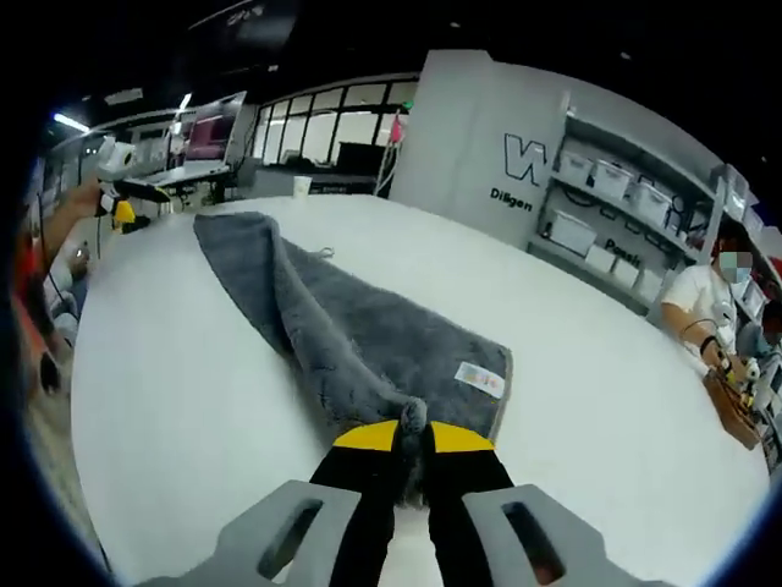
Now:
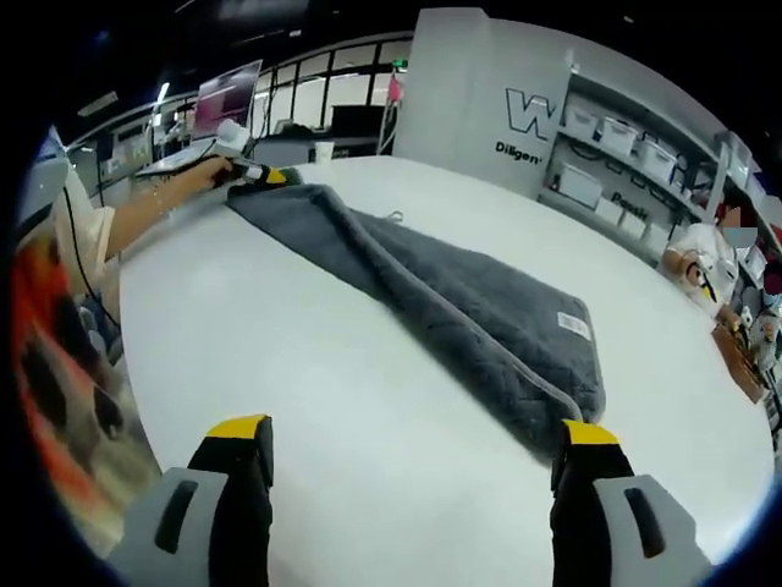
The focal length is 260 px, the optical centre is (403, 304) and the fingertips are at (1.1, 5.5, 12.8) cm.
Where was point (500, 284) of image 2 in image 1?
[398, 326]
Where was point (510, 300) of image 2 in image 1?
[399, 344]
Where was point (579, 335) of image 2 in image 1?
[482, 391]
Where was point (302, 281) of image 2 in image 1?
[208, 304]
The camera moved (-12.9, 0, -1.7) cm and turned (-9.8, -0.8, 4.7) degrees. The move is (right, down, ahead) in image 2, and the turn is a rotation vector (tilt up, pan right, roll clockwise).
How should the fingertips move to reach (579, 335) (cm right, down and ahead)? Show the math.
Same point in image 1: (482, 391)
Lens distortion: too large to triangulate
Depth: about 26.4 cm
Right of the camera: about 21.6 cm
Down from the camera: about 3.8 cm
Offset = (right, down, depth) - fingertips = (21.6, 3.8, 26.4) - (1.1, 5.5, 12.8) = (20.5, -1.7, 13.6) cm
Between the fingers? no
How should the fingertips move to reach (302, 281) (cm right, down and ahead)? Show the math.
Same point in image 1: (208, 304)
Lens distortion: too large to triangulate
Depth: about 27.5 cm
Right of the camera: about -11.4 cm
Down from the camera: about -2.5 cm
Offset = (right, down, depth) - fingertips = (-11.4, -2.5, 27.5) - (1.1, 5.5, 12.8) = (-12.5, -8.0, 14.7) cm
Between the fingers? no
